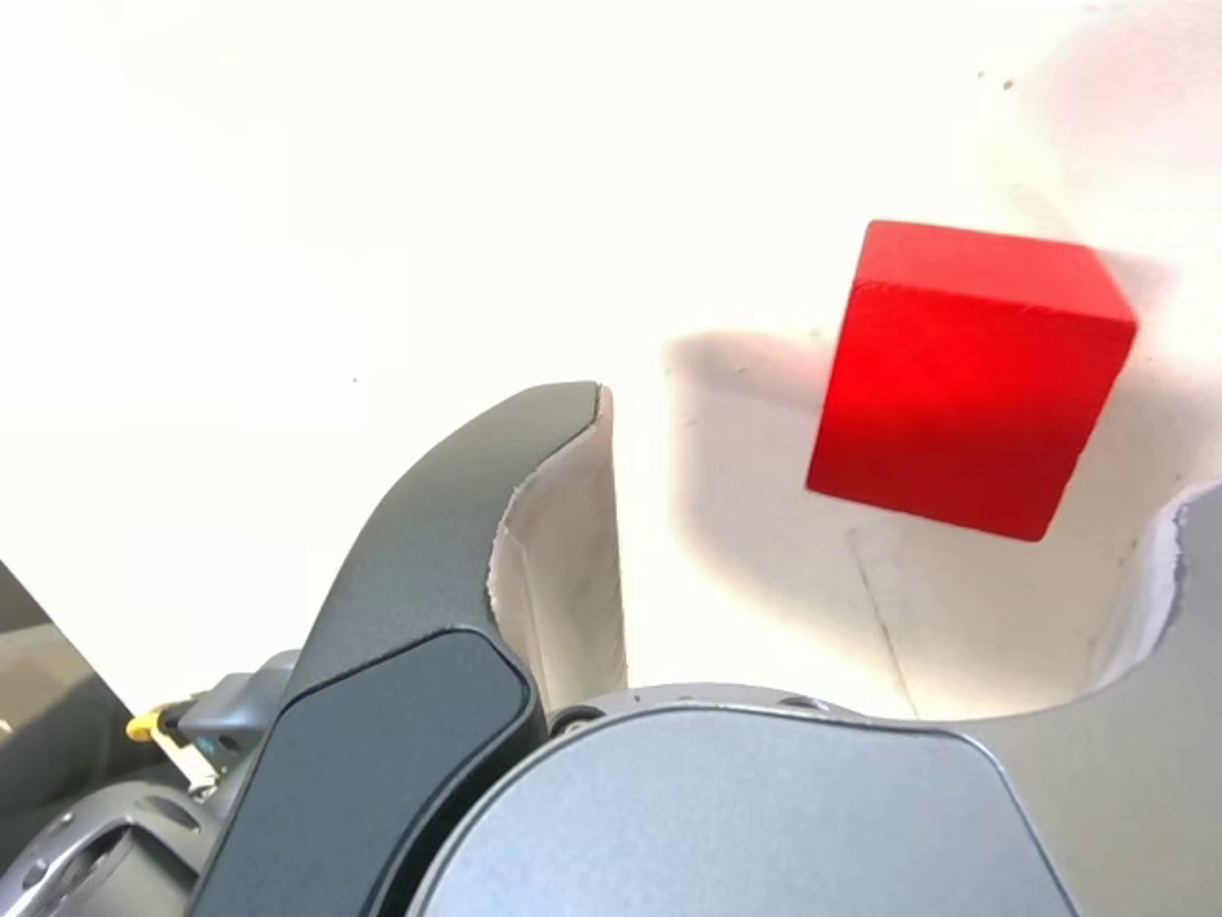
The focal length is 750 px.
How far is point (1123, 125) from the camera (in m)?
0.125
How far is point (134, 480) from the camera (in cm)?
28.0
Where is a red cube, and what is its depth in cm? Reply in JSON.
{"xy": [970, 373], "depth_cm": 11.4}
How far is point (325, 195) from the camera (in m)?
0.187
